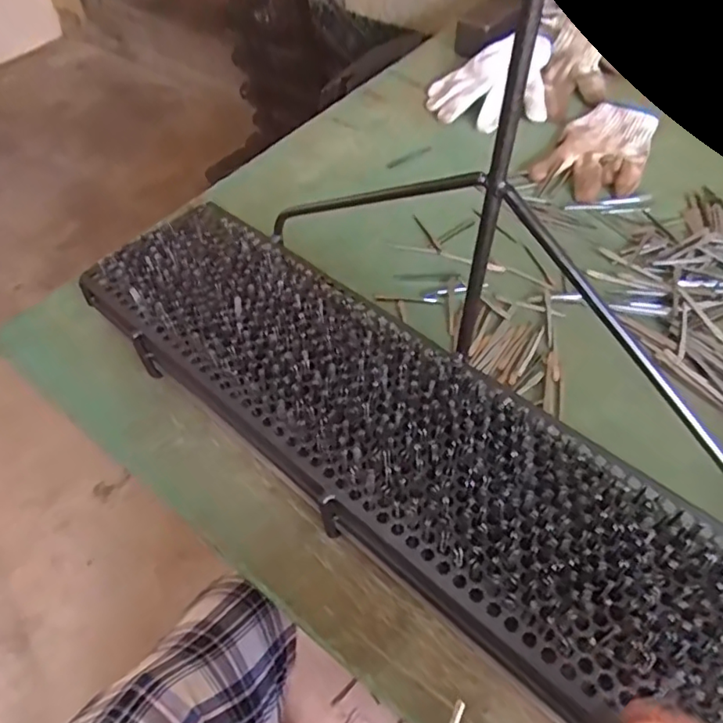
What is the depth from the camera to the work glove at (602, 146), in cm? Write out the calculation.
Opposite edges: (537, 161), (633, 192)
Actual span parallel to the image plane ≈ 11.9 cm
Apparent span = sqrt((633 - 537)^2 + (192 - 161)^2) = 101 px
Focal length ≈ 590 px
Distance from the camera = focal length * actual span / apparent span = 590 * 11.9 / 101 = 69.5 cm
